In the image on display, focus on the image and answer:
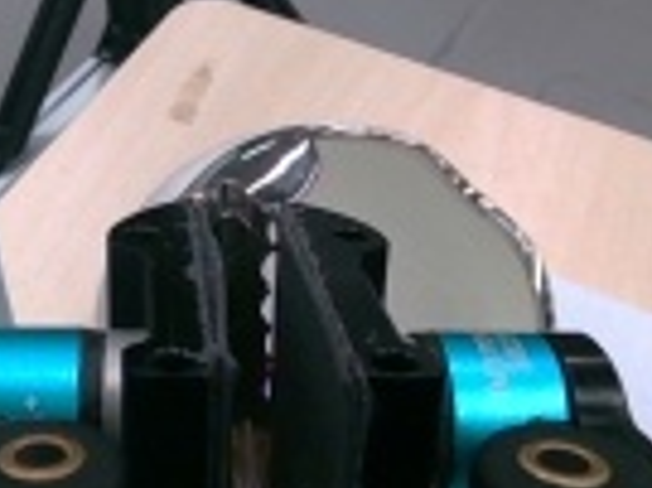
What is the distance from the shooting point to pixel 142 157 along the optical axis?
1.581 feet

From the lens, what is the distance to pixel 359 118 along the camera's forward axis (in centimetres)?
51.1

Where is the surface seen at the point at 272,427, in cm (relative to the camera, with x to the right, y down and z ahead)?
(-0.6, 1.9, 10.8)

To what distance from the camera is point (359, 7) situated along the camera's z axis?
1.564 m

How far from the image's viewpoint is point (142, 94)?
51.0 cm

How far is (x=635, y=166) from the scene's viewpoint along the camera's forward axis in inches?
19.94

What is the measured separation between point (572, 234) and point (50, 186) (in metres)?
0.229

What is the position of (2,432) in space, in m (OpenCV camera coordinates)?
(-0.023, 0.013, 0.071)

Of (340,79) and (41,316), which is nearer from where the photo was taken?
(41,316)

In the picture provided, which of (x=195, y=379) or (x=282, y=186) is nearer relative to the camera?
(x=195, y=379)

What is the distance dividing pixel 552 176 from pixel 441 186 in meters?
0.176

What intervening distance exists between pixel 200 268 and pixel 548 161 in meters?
0.418

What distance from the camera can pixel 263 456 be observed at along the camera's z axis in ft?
0.362

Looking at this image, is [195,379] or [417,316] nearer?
[195,379]

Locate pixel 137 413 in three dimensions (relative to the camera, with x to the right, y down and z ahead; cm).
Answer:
(-1.5, 1.3, 8.1)

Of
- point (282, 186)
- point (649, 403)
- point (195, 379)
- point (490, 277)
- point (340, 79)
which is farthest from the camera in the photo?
point (340, 79)

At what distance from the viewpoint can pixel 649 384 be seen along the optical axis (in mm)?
408

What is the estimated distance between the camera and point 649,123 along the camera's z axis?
57.08 inches

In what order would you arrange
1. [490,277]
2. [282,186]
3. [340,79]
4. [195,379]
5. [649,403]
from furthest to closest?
[340,79], [649,403], [490,277], [282,186], [195,379]

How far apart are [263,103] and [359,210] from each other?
7.21 inches

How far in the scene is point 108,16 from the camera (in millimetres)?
1381

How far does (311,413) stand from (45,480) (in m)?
0.030
